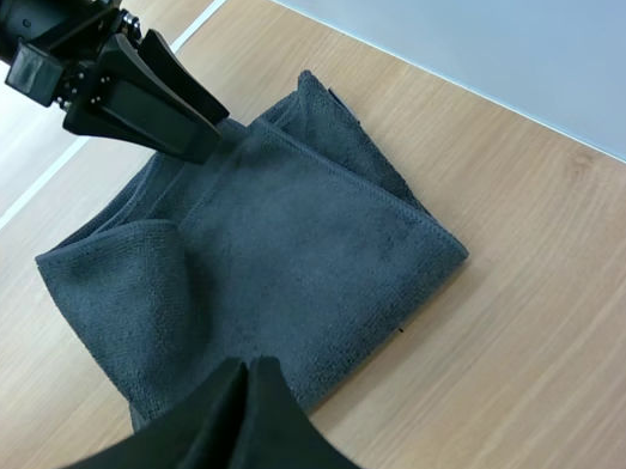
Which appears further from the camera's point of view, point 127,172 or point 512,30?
point 127,172

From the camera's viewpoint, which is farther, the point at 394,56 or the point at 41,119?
the point at 41,119

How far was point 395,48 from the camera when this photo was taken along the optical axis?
1.082 ft

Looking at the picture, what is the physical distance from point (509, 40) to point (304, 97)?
134mm

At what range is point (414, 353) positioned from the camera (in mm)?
245

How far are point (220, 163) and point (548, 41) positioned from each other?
201 mm

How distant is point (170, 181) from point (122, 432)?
0.164 meters

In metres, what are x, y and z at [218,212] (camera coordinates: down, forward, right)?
(-0.014, 0.305, -0.062)

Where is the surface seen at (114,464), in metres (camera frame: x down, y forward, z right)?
(0.031, 0.060, -0.027)

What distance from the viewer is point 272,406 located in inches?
3.41

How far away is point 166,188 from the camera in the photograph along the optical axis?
314mm

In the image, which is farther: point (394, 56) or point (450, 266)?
point (394, 56)

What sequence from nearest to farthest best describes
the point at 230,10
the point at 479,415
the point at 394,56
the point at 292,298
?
the point at 479,415 < the point at 292,298 < the point at 394,56 < the point at 230,10

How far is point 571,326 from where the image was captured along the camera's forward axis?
22.8 cm

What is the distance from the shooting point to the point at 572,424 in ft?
0.691

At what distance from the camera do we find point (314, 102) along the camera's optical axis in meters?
0.318

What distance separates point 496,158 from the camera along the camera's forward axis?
279 mm

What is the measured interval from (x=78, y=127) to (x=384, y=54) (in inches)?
8.42

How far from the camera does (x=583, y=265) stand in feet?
0.783

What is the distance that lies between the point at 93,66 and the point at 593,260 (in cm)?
26.8

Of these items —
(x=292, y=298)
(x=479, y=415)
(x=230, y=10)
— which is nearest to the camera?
(x=479, y=415)

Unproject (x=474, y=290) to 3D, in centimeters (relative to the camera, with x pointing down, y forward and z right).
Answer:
(3.0, 25.0, 8.7)

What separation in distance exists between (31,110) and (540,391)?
0.487 metres
